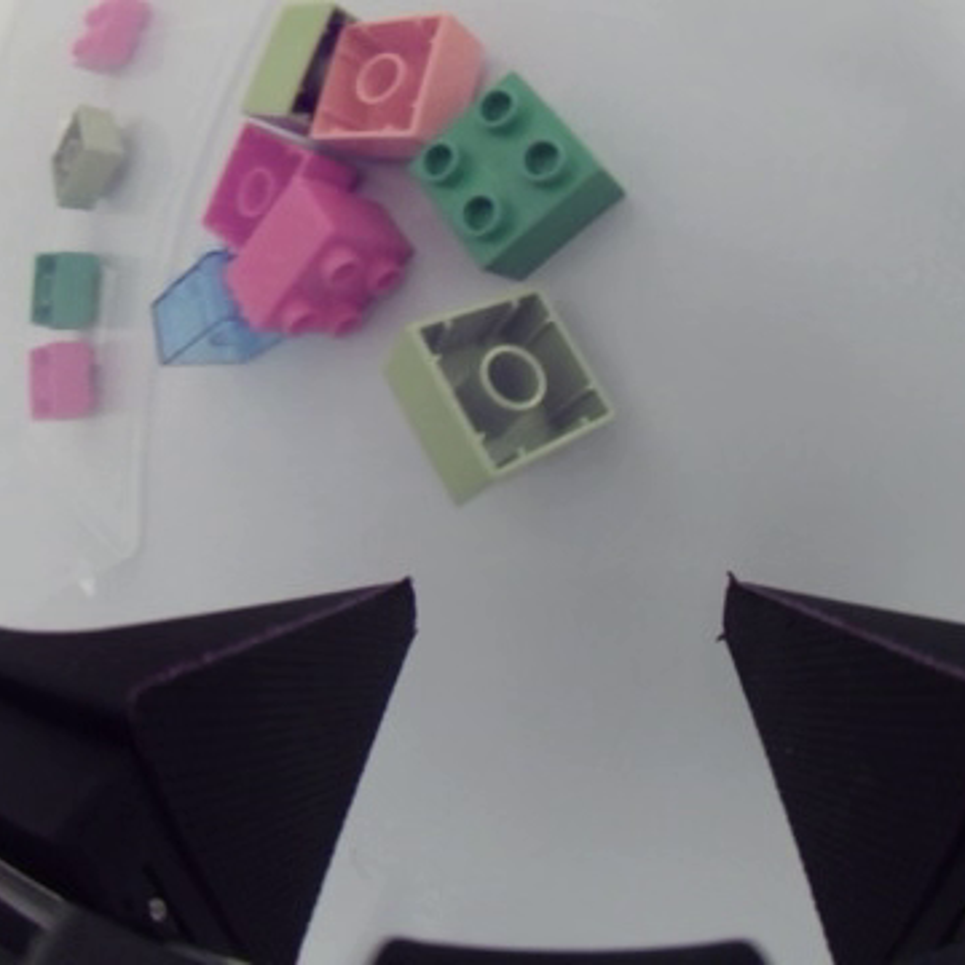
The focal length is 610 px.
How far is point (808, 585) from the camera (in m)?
0.120
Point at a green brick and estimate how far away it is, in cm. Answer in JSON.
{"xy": [489, 373], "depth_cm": 11.4}
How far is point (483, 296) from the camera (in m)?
0.136
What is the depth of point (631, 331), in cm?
12.6
